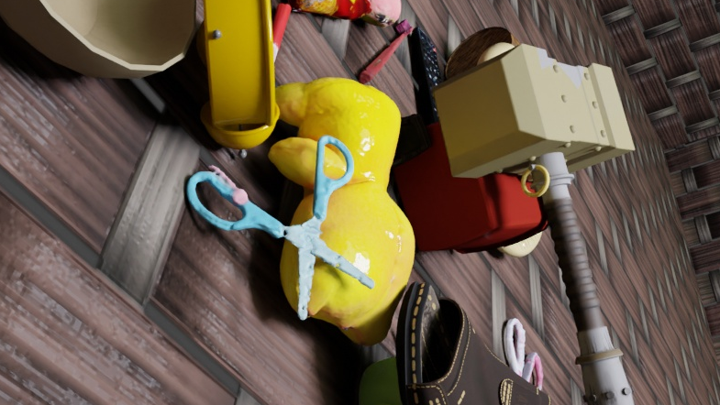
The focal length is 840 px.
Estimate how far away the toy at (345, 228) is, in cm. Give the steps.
Edge pixels: (332, 78), (355, 343)
Real size across the view ~ 19.8 cm
Apparent size = sqrt((355 - 332)**2 + (343 - 78)**2) = 266 px
Distance from the camera = focal length * real size / apparent size = 840 * 19.8 / 266 = 62.5 cm
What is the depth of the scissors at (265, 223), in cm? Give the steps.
Edge pixels: (325, 135), (367, 288)
Real size across the view ~ 10.3 cm
Apparent size = sqrt((367 - 325)**2 + (288 - 135)**2) = 159 px
Distance from the camera = focal length * real size / apparent size = 840 * 10.3 / 159 = 54.4 cm
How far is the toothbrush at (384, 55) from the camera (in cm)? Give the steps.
Edge pixels: (408, 21), (359, 82)
Real size across the view ~ 8.3 cm
Apparent size = sqrt((408 - 359)**2 + (82 - 21)**2) = 78 px
Distance from the camera = focal length * real size / apparent size = 840 * 8.3 / 78 = 89.4 cm
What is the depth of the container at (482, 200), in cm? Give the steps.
Edge pixels: (399, 201), (539, 201)
Real size across the view ~ 14.7 cm
Apparent size = 539 - 399 = 140 px
Distance from the camera = focal length * real size / apparent size = 840 * 14.7 / 140 = 88.2 cm
